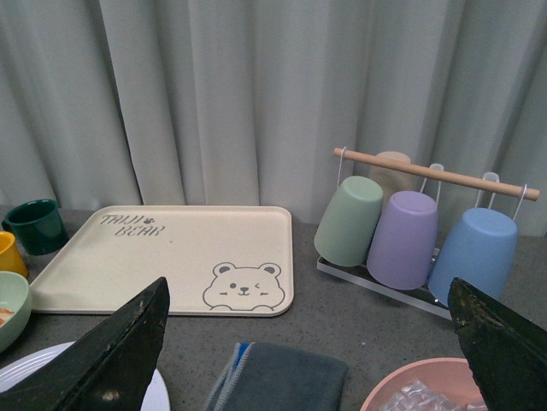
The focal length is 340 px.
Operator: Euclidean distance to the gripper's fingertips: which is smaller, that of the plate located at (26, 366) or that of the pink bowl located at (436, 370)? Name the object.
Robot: the pink bowl
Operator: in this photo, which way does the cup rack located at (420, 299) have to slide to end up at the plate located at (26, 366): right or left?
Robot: left
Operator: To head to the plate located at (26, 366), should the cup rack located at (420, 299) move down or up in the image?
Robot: down
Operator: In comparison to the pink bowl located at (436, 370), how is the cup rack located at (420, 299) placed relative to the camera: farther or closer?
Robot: farther
